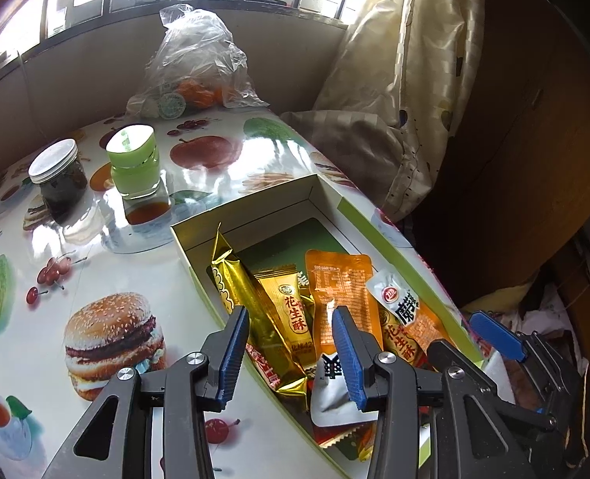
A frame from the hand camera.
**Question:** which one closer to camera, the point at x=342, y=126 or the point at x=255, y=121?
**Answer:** The point at x=255, y=121

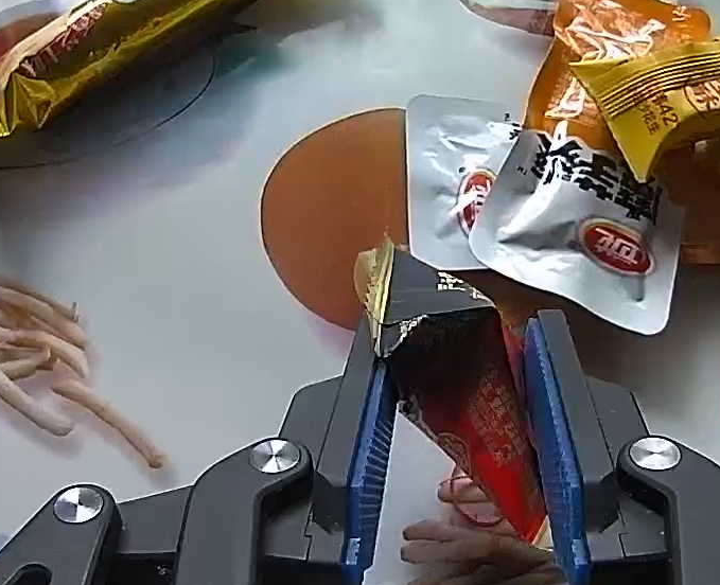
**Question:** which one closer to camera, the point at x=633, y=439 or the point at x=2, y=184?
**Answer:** The point at x=633, y=439

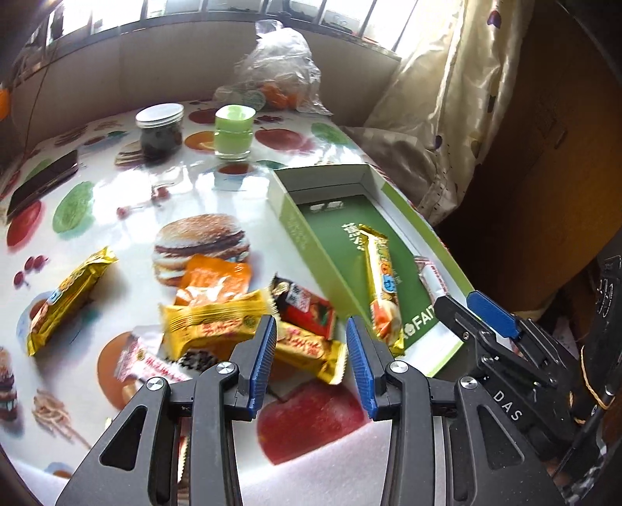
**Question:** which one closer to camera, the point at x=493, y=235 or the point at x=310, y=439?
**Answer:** The point at x=310, y=439

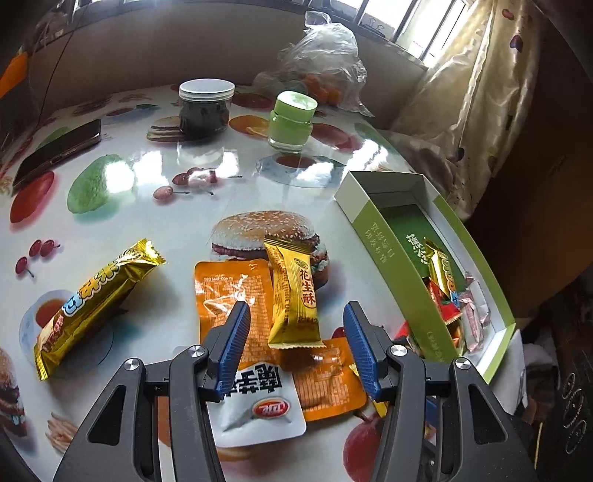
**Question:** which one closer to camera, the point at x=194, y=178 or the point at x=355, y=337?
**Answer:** The point at x=355, y=337

